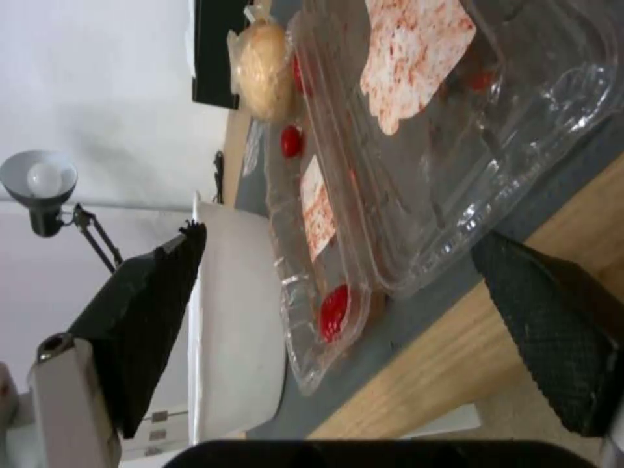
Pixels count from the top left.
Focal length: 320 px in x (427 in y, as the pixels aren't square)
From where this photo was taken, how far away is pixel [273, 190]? 29.4 cm.
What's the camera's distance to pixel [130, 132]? 84.0 cm.
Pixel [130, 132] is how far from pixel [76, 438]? 93.0 cm.
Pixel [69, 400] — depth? 6.2 cm.
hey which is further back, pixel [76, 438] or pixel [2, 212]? Pixel [2, 212].
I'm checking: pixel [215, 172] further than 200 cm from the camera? No.
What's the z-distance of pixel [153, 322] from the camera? 9.0 cm.
